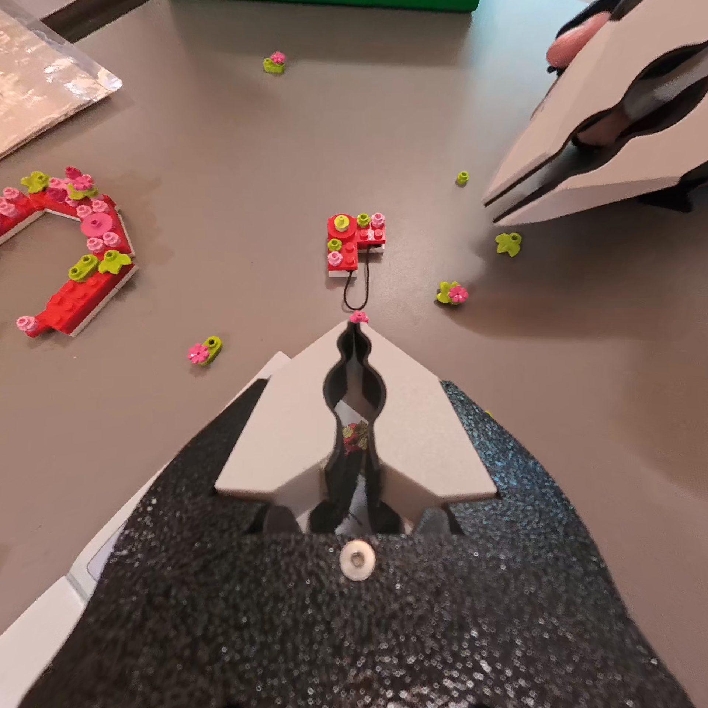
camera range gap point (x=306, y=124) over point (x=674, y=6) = 10.7 centimetres
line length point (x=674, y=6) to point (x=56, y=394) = 29.0 centimetres
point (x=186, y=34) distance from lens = 23.7 centimetres
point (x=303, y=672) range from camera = 3.9 centimetres
